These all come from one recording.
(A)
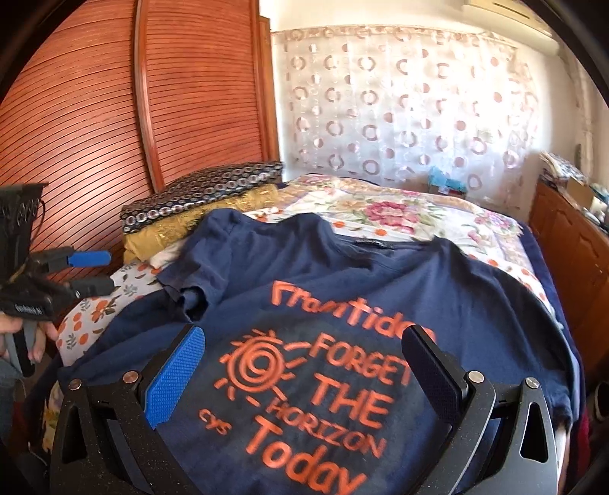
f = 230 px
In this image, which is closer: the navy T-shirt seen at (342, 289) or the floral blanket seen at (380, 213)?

the navy T-shirt

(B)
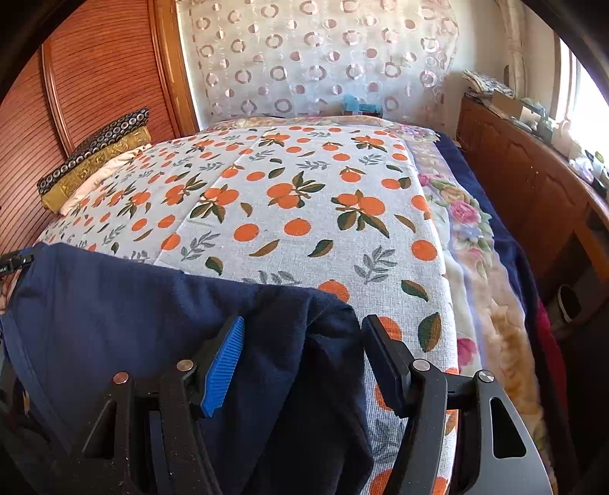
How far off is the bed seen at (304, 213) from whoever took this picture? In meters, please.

0.178 meters

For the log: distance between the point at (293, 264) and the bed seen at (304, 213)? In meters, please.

0.050 meters

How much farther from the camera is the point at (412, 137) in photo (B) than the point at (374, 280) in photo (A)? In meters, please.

0.705 meters

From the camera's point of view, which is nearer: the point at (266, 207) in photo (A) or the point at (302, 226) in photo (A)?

the point at (302, 226) in photo (A)

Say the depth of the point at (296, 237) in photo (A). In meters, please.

0.384 meters

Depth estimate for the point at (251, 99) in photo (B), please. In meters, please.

1.717 meters

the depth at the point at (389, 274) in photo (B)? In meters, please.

0.136 meters

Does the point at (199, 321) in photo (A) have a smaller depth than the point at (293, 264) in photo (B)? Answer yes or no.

no

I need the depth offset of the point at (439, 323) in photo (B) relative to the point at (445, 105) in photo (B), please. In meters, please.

-1.266 meters

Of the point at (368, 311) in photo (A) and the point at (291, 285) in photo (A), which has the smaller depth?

the point at (368, 311) in photo (A)

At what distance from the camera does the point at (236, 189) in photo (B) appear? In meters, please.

0.212 meters

